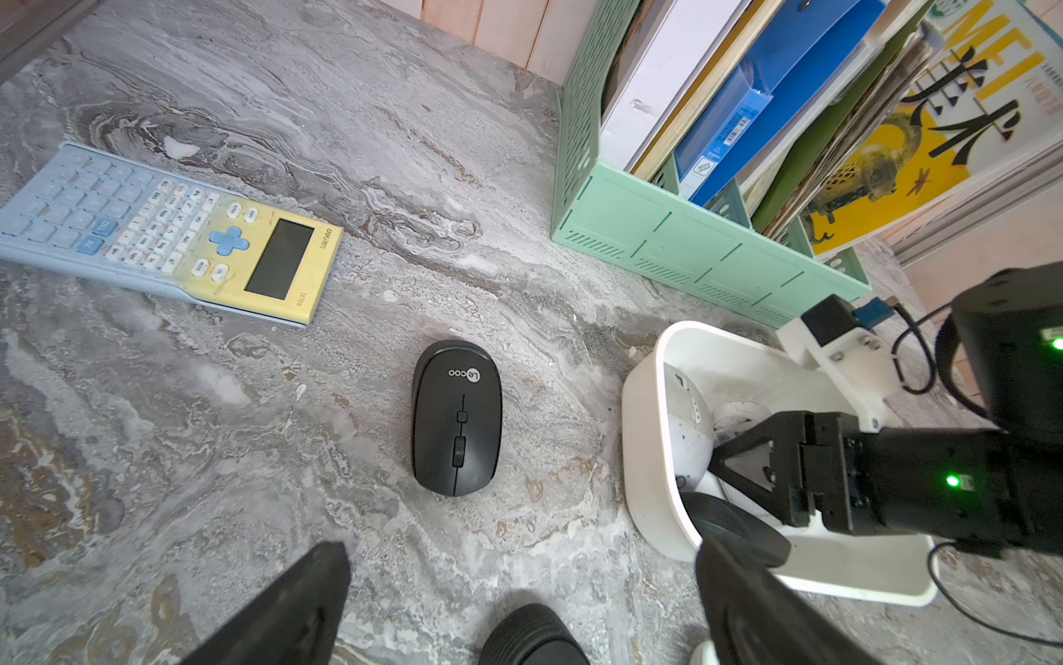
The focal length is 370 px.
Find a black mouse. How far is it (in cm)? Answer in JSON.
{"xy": [455, 375], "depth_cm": 23.6}
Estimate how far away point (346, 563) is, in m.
0.091
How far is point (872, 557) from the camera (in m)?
0.291
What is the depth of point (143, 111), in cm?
27.1
